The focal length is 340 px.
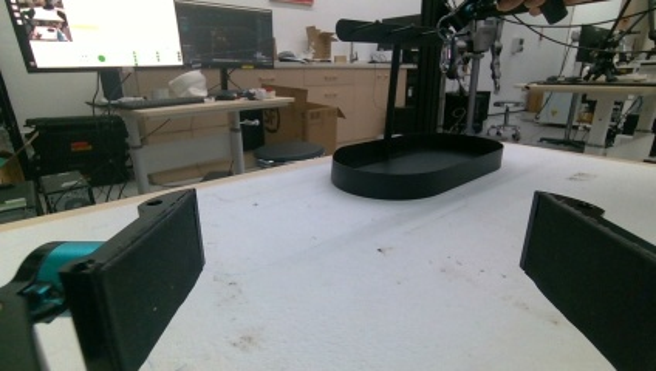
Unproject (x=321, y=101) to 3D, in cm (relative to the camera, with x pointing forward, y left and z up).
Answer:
(290.6, 4.8, 71.9)

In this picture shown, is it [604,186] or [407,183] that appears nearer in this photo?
[407,183]

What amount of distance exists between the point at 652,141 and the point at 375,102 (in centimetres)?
200.5

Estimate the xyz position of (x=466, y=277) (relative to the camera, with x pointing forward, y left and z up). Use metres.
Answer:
(0.223, -0.093, -0.062)

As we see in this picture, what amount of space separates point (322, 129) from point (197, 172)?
2.882ft

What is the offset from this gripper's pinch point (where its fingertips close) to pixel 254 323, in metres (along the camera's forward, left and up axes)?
(0.069, 0.050, -0.069)

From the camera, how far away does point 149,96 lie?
1.882 m

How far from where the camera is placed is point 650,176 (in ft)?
1.484

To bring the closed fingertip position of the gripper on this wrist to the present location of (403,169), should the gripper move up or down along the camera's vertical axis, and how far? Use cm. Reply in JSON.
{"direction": "up", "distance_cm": 2.8}

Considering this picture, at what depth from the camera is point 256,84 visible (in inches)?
100.67

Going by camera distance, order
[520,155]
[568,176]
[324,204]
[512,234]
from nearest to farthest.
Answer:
[512,234], [324,204], [568,176], [520,155]

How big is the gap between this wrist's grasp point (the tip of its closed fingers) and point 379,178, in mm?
251

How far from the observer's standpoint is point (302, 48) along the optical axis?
3.009 m

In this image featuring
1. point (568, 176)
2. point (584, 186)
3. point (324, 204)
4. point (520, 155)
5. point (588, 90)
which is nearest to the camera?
point (324, 204)

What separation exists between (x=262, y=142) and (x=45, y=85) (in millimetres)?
1592

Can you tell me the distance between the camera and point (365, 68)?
10.010ft

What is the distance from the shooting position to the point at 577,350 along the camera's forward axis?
0.164 m

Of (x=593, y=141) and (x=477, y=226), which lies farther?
(x=593, y=141)

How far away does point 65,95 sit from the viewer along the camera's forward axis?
2.457 meters

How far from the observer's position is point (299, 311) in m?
0.191

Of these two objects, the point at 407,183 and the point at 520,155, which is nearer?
the point at 407,183

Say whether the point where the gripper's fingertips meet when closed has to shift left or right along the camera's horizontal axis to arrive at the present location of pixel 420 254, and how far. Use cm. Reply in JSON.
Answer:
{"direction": "right", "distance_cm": 6.0}

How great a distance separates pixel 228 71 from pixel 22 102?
1.636 metres

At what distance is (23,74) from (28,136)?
18.97 inches

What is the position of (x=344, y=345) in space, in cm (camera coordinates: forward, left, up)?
(16.7, -0.9, -8.1)

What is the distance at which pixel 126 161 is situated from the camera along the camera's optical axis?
241.5 centimetres

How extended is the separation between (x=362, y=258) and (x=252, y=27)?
1960 millimetres
